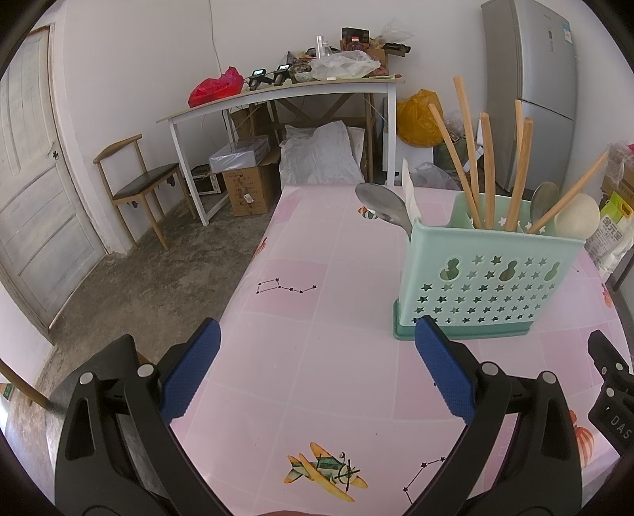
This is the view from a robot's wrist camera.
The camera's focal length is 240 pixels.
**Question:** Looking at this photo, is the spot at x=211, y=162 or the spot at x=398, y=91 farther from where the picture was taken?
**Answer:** The spot at x=398, y=91

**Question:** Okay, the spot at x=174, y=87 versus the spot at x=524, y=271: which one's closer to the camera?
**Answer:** The spot at x=524, y=271

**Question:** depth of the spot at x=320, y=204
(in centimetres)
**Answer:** Roughly 45.9 centimetres

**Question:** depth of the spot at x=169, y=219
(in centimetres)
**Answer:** Roughly 154.0 centimetres

